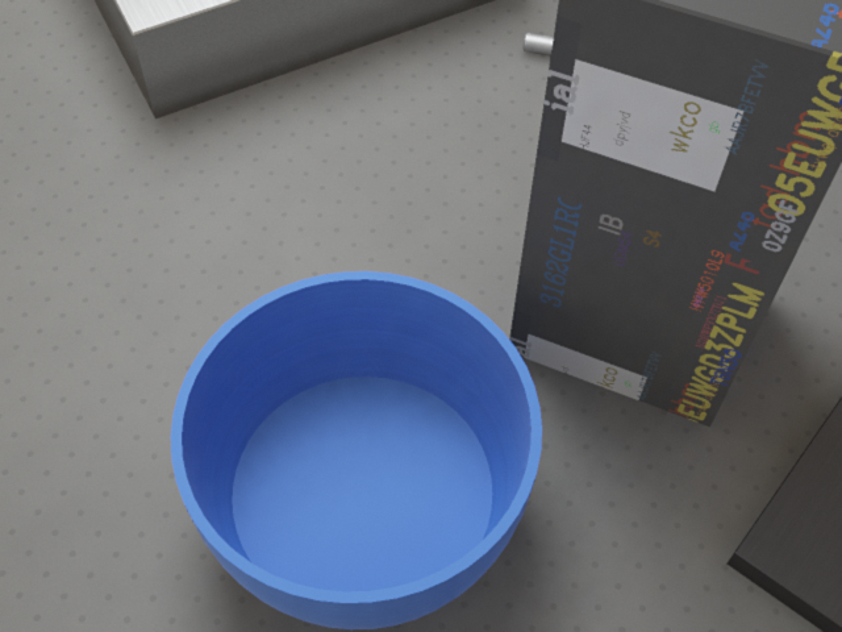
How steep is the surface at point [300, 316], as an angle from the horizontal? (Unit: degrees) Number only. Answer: 86
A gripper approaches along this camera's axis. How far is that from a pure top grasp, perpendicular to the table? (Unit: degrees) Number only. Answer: 33
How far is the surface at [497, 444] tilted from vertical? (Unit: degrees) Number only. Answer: 18
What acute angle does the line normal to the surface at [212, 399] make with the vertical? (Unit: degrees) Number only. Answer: 84
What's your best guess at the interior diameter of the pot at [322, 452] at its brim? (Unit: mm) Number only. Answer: 109
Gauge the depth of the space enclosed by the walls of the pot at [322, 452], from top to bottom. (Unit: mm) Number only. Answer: 51
